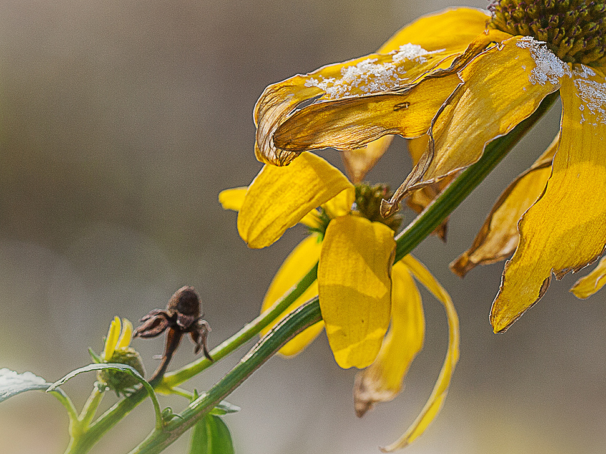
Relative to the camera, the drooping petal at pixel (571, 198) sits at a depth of 0.109 metres.
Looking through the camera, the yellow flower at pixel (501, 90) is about 0.113 metres away.
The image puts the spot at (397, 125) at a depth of 0.111 metres.
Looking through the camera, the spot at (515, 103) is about 0.112 metres away.
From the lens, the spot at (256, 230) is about 0.124 metres away.
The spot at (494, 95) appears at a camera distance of 0.112 metres.
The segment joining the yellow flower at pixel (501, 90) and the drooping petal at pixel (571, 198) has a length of 0.018 metres.
